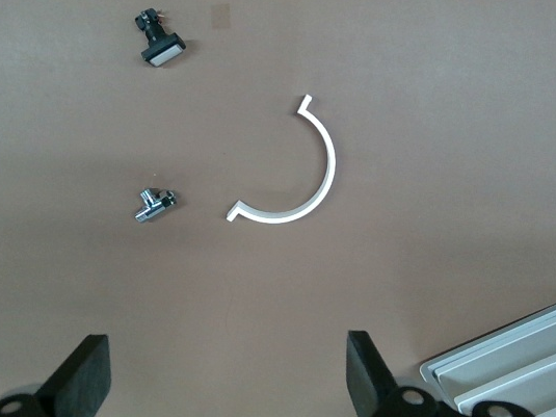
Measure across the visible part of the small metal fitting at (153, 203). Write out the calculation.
True size ~ 3.8 cm
Edges: (145, 189), (159, 213)
Apparent size = sqrt((159 - 145)**2 + (213 - 189)**2) = 28 px
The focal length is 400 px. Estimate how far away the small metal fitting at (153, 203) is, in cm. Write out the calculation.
Depth = focal length * true size / apparent size = 400 * 3.8 / 28 = 54.3 cm
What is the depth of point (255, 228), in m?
0.558
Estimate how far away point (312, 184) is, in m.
0.542
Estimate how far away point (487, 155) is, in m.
0.527
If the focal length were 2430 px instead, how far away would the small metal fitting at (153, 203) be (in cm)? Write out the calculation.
Depth = focal length * true size / apparent size = 2430 * 3.8 / 28 = 329.8 cm
